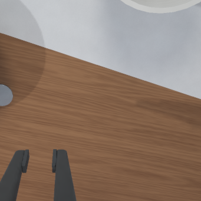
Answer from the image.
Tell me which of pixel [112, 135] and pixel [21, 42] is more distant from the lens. Pixel [112, 135]
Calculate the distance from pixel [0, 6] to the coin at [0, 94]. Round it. 3 inches
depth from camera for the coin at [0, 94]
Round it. 11 inches
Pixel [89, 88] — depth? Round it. 11 inches
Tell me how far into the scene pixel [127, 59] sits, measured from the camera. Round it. 11 inches
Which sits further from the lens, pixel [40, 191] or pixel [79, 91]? Pixel [40, 191]
